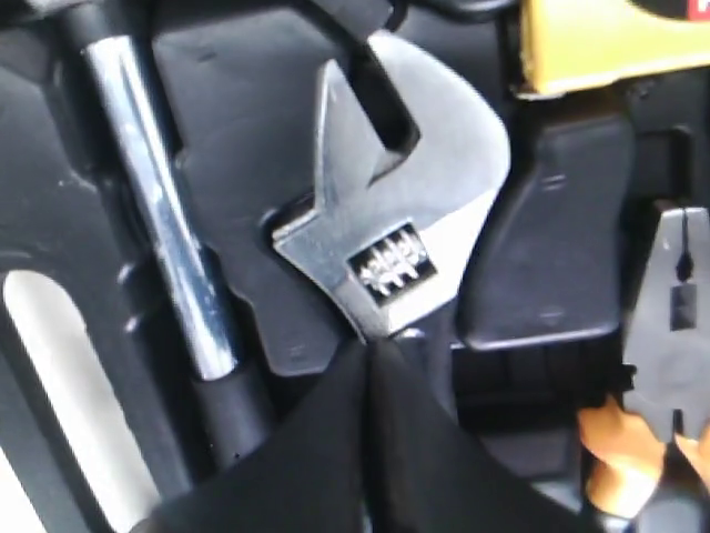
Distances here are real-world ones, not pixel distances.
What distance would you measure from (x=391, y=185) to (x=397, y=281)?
21mm

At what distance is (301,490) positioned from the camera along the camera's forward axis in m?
0.06

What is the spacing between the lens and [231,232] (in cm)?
11.9

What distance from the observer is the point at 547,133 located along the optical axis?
106mm

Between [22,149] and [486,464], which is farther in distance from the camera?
[22,149]

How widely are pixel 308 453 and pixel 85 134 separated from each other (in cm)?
8.0

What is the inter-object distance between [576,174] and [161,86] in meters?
0.09

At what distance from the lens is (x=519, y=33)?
104 millimetres

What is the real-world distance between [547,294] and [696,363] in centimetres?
4.5

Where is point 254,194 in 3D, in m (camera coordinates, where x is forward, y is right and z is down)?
(0.116, -0.021, -0.010)

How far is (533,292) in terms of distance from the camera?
0.12 metres

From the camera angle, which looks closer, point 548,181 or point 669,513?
point 548,181

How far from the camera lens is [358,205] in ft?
0.37

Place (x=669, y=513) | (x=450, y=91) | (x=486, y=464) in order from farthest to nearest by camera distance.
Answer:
(x=669, y=513)
(x=450, y=91)
(x=486, y=464)

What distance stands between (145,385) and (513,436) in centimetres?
9.3

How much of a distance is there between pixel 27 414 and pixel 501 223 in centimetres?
12.3

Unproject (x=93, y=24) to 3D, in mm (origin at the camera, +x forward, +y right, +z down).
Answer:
(104, -49, -41)

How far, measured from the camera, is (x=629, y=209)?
123mm

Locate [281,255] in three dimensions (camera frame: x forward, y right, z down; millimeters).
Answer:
(121, -16, 3)

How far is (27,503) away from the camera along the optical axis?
147 millimetres

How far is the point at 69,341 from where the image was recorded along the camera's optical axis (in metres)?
0.13

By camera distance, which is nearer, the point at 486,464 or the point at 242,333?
the point at 486,464

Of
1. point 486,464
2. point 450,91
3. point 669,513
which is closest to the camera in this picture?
point 486,464
